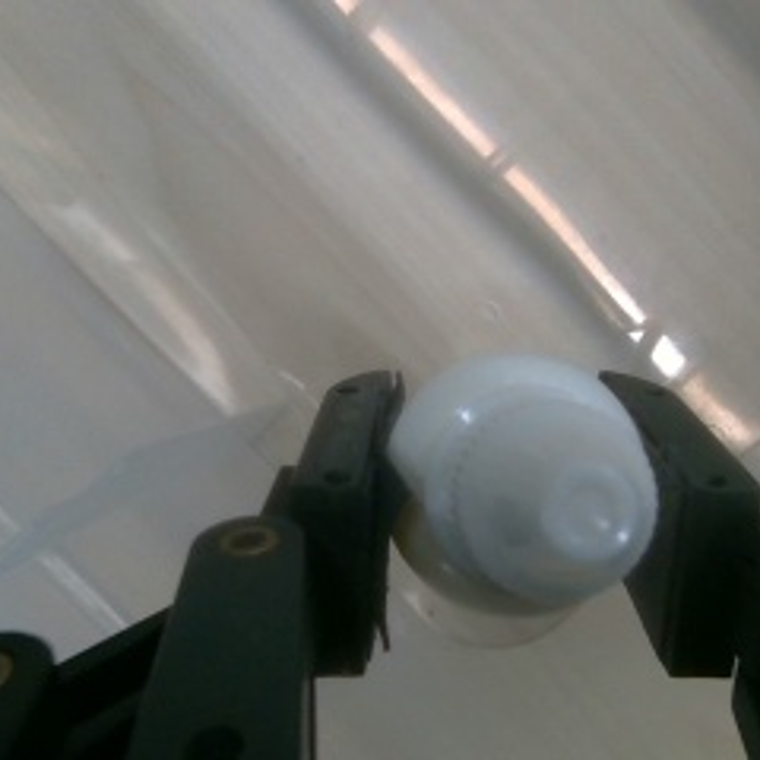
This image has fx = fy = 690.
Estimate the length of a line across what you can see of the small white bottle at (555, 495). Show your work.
True size ≈ 2.8 cm
Edge pixels: (410, 506), (653, 488)
Size in the image = sqrt((653 - 410)^2 + (506 - 488)^2) = 244 px
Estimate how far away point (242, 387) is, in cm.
18.0
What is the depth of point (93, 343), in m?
0.180
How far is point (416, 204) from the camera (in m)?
0.176
